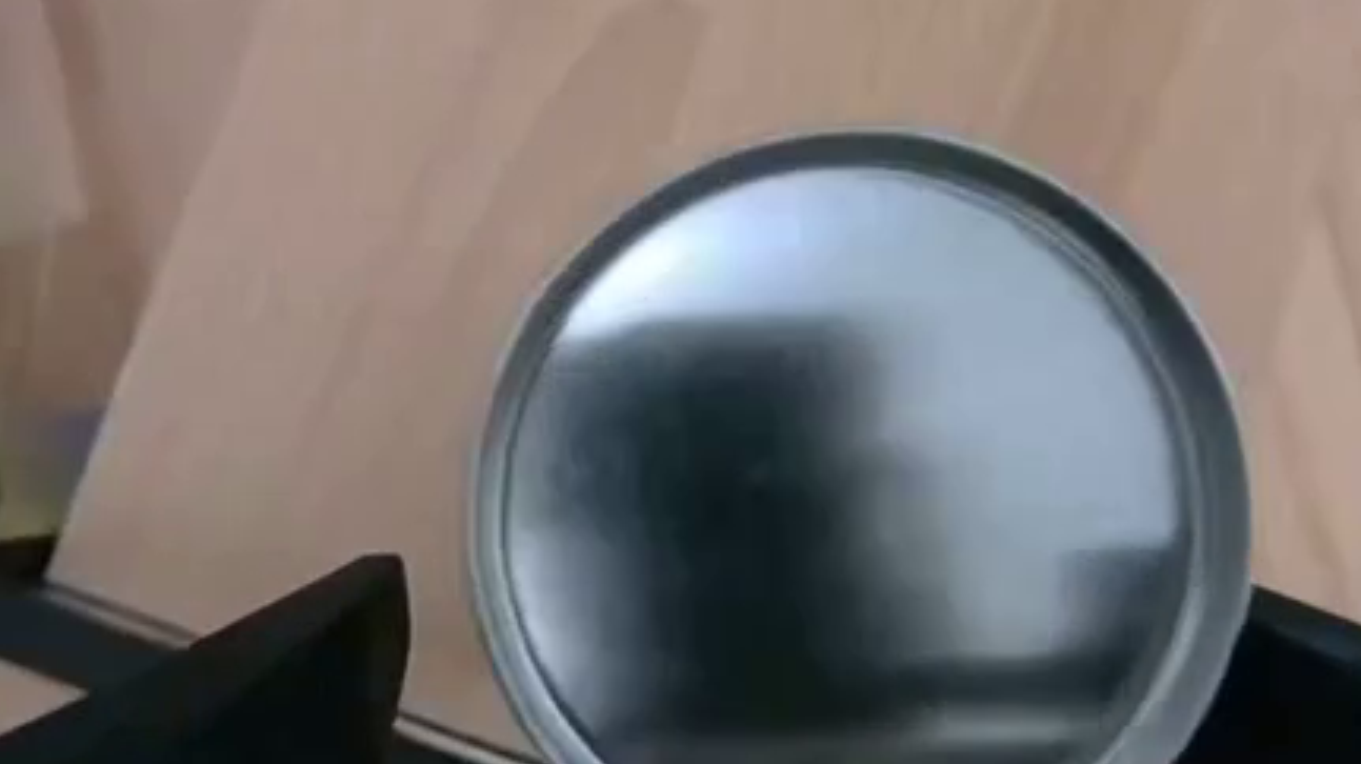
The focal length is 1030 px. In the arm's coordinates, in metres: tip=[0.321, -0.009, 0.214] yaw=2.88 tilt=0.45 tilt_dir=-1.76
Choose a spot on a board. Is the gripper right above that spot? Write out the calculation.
Board: at (636, 96)
Where the gripper would land: (788, 592)
Error right in the picture ≈ -0.022 m
Error up in the picture ≈ 0.084 m
Picture right, in the arm's axes = (cos(yaw), sin(yaw)) = (cos(2.88), sin(2.88)) = (-0.966, 0.259)
Picture up, in the arm's axes = (-sin(yaw), cos(yaw)) = (-0.259, -0.966)
Move = error right × picture right + error up × picture up = -0.022 × (-0.966, 0.259) + 0.084 × (-0.259, -0.966) = (-0.001, -0.087) m
New position = tip + move = (0.321, -0.009) + (-0.001, -0.087) = (0.320, -0.096) m
Length of the move = √((-0.001)² + (-0.087)²) = 0.087 m
Lined up (within 0.02 m)? 0.087 ≥ 0.02, so no
